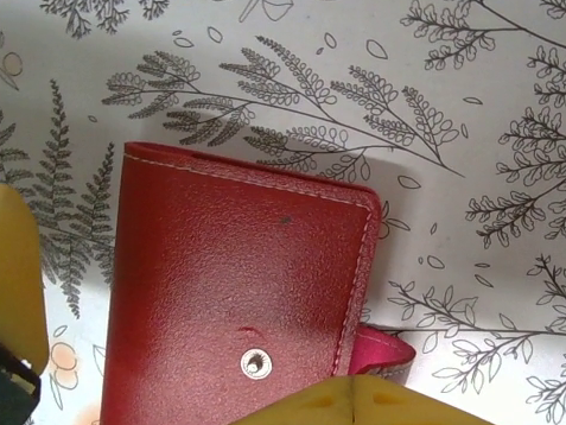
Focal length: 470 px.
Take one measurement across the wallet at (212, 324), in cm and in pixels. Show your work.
True size ≈ 8.5 cm
Edge pixels: (110, 315), (402, 341)
Size in pixels = √((402 - 110)² + (341 - 315)²) = 293 px
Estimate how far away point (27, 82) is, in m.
0.149
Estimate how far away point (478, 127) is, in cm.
12.3
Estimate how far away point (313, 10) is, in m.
0.127
